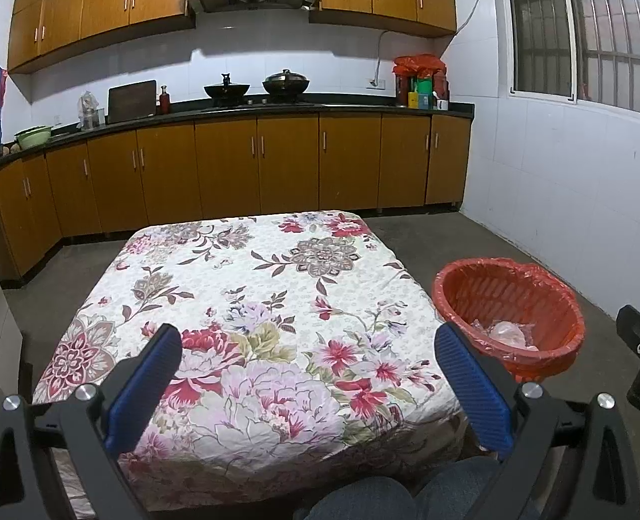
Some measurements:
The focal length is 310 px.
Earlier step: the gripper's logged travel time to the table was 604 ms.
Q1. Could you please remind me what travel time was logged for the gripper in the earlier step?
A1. 604 ms

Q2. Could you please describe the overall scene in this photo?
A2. This is a kitchen with brown wooden cabinets running along white tiled walls and a dark countertop holding pans and other items. In the foreground is a table covered with a flowery cloth, with a red bin beside it on a grey floor. Two dark gripper jaws with blue pads reach in from the bottom of the view, and someone's legs in jeans are partly visible.

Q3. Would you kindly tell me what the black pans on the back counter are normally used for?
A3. They are normally used for cooking food.

Q4. Tell me how much more distant pixel 507,230 is than pixel 383,482. I need it in centimeters. Answer in JSON.
A4. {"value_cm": 153.2}

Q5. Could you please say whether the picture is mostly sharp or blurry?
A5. Mostly sharp

